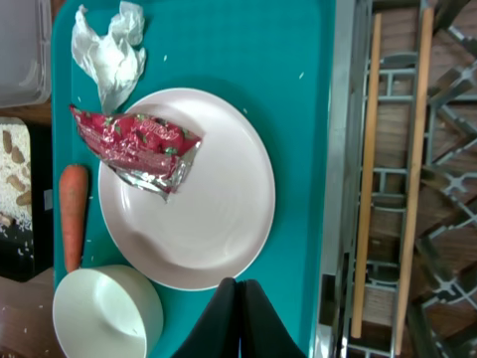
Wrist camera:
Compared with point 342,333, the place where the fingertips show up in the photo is higher.
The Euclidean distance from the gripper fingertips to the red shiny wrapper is 22 centimeters.
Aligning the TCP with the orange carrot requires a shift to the left.
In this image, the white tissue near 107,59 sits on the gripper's left.
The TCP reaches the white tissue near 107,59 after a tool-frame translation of 13 centimeters left, 5 centimeters up and 25 centimeters forward.
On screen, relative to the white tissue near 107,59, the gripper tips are lower.
